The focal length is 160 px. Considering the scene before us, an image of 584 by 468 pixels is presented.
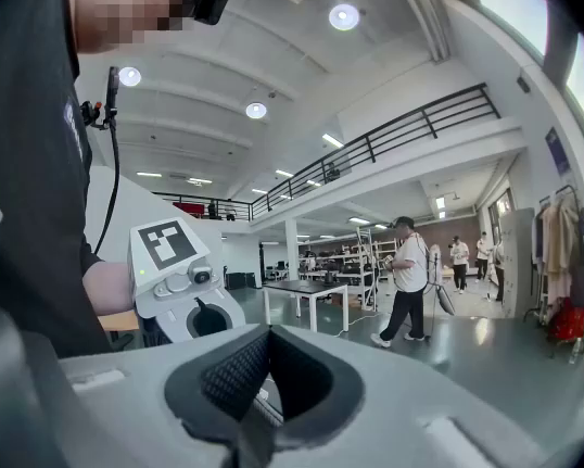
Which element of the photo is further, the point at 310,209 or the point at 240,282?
the point at 240,282

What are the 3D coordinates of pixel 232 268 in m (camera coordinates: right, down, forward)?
(-2.580, 1.523, 6.746)

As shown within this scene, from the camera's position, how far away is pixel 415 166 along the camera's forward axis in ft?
7.744

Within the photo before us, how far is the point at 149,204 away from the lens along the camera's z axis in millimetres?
3043

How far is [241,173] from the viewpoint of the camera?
7.297 meters

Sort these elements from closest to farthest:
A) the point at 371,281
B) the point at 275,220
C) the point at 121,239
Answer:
the point at 121,239, the point at 371,281, the point at 275,220

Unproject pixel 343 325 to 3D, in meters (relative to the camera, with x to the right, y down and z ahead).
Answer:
(0.825, 1.393, 2.292)

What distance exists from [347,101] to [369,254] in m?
3.752

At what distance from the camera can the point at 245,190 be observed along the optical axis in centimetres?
840.8

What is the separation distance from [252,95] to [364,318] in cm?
631.7

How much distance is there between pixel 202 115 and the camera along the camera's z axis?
428.0 cm

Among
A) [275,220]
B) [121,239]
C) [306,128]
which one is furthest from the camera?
[275,220]

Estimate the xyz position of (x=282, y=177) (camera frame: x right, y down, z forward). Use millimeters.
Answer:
(-413, -2739, 7732)

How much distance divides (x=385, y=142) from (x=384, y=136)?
16.9cm

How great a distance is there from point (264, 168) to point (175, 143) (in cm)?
372.2

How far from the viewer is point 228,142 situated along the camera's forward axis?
5.813 metres

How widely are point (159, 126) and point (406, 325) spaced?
8311 millimetres

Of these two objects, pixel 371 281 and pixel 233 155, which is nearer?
pixel 371 281

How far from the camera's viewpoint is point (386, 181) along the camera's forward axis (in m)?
2.768

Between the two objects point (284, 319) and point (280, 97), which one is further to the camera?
point (280, 97)

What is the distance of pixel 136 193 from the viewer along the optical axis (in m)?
2.825

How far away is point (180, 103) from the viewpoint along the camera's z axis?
357.2cm

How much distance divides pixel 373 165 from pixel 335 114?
7.116 ft
